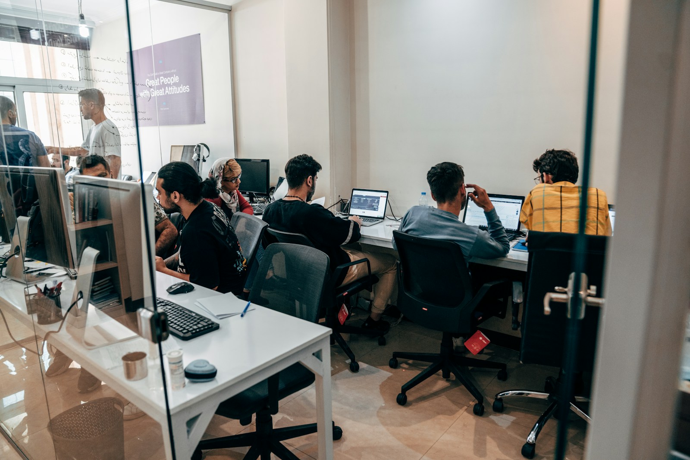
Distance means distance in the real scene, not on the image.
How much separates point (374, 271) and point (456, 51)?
1.62m

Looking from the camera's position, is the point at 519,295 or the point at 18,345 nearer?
the point at 18,345

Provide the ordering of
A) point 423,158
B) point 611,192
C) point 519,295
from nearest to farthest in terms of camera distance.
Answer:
point 611,192
point 519,295
point 423,158

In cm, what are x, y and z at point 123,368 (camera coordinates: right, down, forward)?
(-54, 33, 110)

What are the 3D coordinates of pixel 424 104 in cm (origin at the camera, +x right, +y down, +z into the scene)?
(59, -93, 337)

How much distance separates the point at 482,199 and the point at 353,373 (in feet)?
4.13

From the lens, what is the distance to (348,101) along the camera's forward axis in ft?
12.4

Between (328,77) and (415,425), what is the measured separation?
2.59 m

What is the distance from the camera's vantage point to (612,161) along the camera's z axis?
91cm

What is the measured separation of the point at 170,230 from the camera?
2.68 meters

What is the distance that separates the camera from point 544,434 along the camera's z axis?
6.84 ft

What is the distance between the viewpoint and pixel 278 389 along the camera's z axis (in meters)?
1.60

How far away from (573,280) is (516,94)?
255cm

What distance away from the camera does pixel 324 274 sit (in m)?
1.80

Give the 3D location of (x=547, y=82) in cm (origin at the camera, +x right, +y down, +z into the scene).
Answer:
(125, -91, 281)

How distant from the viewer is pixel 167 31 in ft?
16.1

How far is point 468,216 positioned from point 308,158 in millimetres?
1122

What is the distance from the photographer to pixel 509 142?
301cm

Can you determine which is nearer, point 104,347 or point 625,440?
point 625,440

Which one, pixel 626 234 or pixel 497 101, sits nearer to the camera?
pixel 626 234

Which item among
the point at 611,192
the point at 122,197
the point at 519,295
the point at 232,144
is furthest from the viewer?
the point at 232,144

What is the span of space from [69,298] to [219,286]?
0.96 meters

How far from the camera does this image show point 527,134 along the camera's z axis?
9.63 feet
